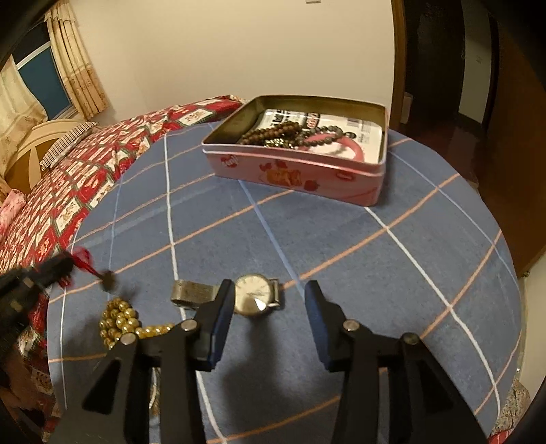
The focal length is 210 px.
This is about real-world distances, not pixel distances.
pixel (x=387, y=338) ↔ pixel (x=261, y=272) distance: 105mm
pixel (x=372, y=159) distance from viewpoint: 204mm
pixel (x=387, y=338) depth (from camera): 69mm
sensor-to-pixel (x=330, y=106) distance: 247mm
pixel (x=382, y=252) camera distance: 147mm
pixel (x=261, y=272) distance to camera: 158mm
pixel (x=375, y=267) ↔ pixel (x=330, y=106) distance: 230mm
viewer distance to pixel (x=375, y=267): 141mm
